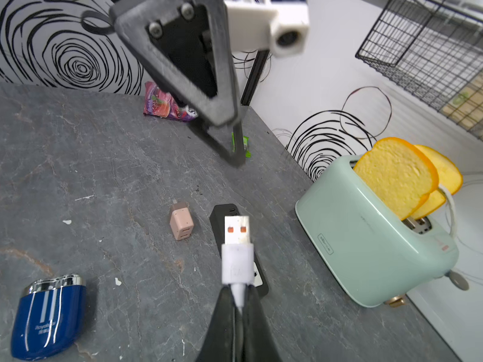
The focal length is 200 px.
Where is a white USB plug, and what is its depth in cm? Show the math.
Location: (238, 275)
Edges: (221, 264), (253, 263)
Apparent span = sqrt((253 - 221)^2 + (264 - 263)^2) = 32 px
Actual span ≈ 1.4 cm
Depth = focal length * actual span / apparent span = 200 * 1.4 / 32 = 8.8 cm
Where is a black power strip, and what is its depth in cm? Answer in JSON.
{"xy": [224, 210], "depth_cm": 37.5}
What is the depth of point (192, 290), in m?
0.297
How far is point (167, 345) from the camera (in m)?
0.248
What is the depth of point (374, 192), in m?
0.341
